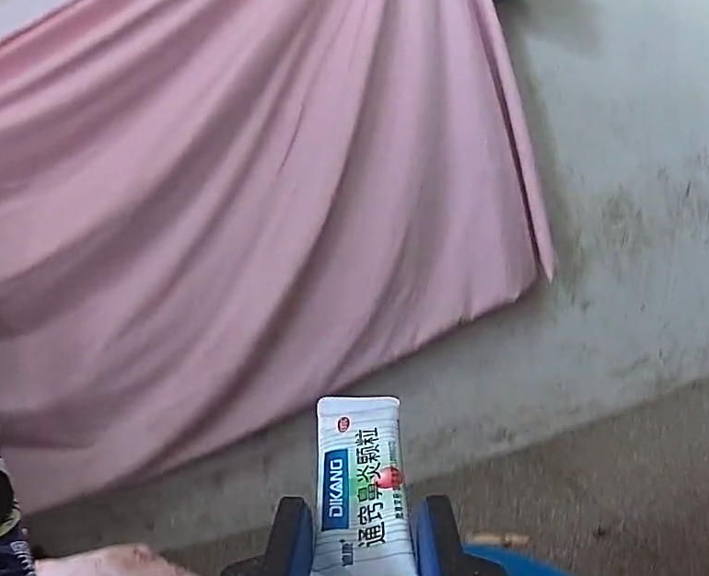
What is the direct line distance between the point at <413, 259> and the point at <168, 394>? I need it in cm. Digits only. 53.1
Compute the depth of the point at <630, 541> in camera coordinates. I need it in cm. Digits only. 83.7
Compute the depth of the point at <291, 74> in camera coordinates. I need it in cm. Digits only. 101.9
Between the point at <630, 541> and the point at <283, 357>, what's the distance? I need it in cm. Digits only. 72.6
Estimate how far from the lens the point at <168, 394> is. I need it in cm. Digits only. 101.9
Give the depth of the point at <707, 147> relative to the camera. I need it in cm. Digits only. 124.5
